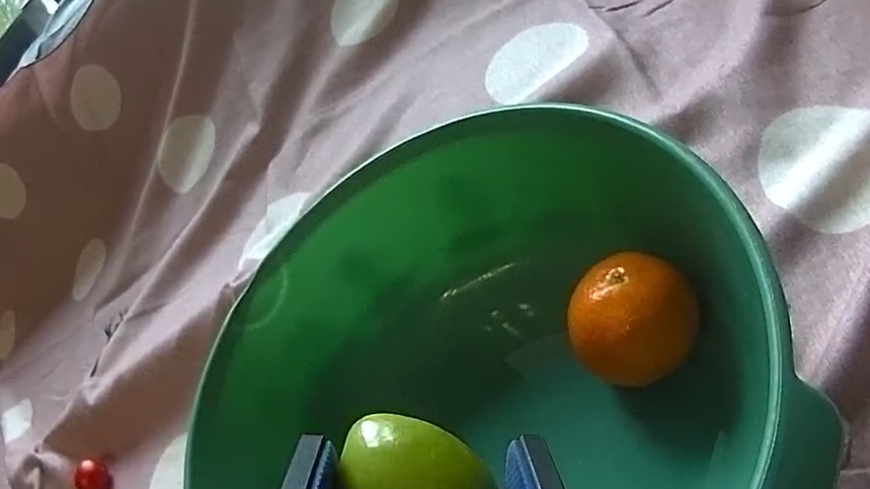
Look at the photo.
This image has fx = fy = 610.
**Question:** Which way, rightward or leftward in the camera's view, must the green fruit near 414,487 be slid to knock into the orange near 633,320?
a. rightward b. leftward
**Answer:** a

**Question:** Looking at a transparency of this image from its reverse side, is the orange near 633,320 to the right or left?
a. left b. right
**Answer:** a

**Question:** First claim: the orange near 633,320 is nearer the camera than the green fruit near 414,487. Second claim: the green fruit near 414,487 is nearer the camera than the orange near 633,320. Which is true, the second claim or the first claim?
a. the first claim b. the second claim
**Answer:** b

